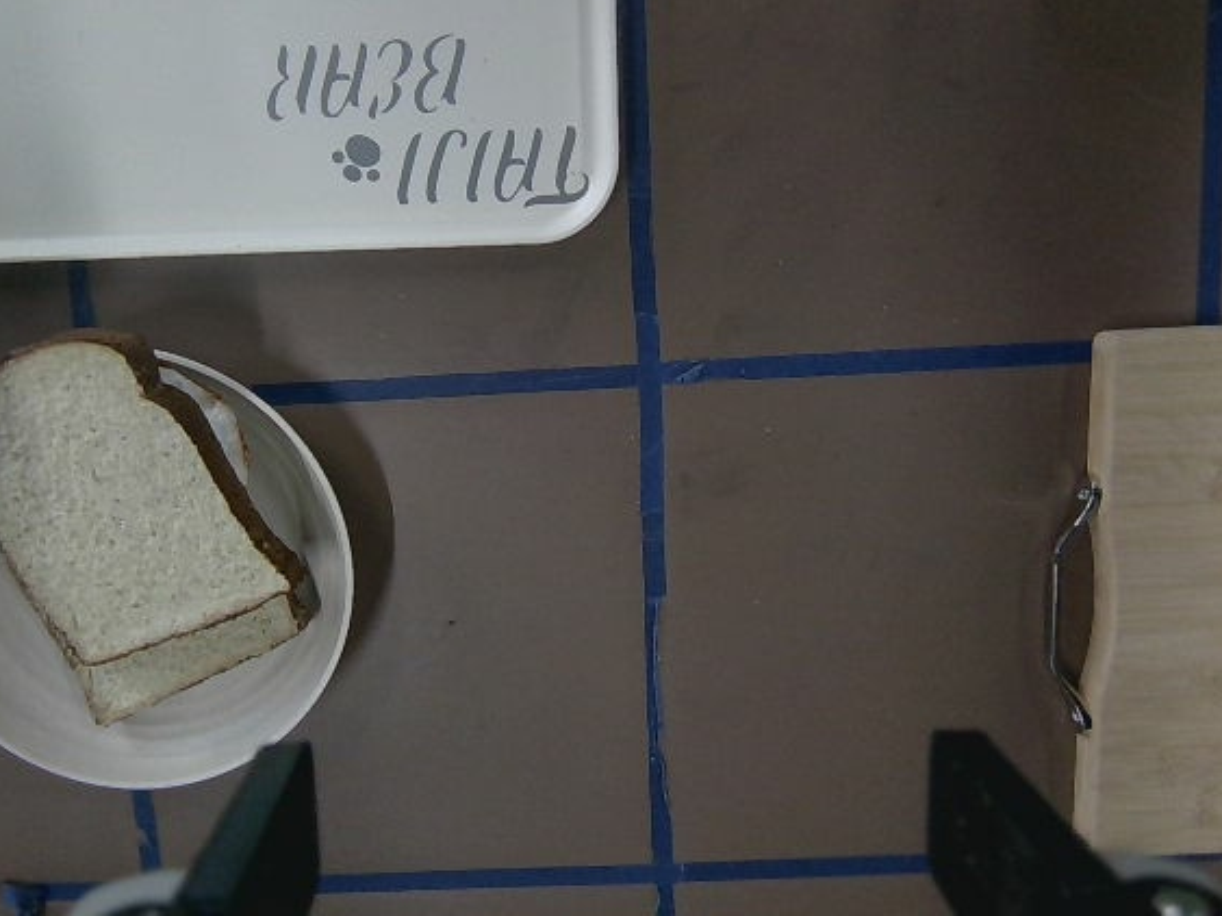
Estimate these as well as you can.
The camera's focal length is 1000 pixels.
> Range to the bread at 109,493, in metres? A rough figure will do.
0.42 metres
